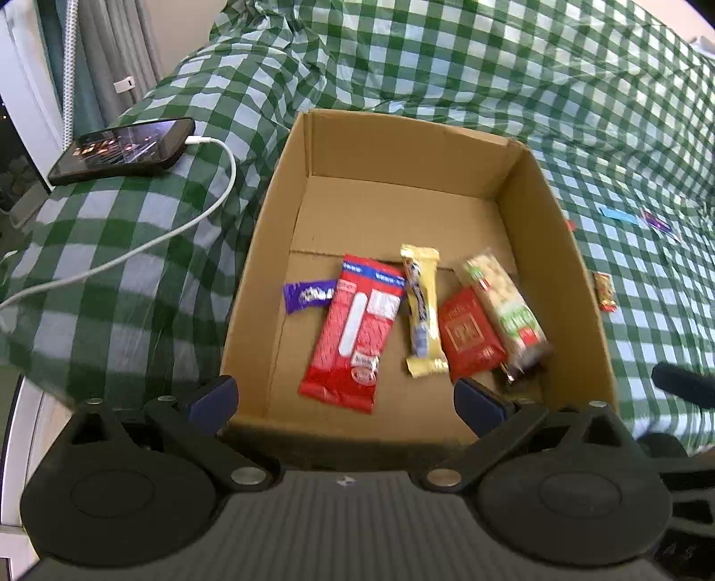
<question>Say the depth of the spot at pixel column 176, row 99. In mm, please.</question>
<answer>298</answer>
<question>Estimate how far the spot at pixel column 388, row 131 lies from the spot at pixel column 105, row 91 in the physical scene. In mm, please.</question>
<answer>660</answer>
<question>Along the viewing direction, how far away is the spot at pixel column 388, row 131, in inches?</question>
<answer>13.9</answer>
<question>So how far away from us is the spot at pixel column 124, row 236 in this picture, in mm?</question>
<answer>210</answer>
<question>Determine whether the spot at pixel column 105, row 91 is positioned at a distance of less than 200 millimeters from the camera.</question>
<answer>nope</answer>
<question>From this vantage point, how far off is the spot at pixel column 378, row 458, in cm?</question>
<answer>18.9</answer>
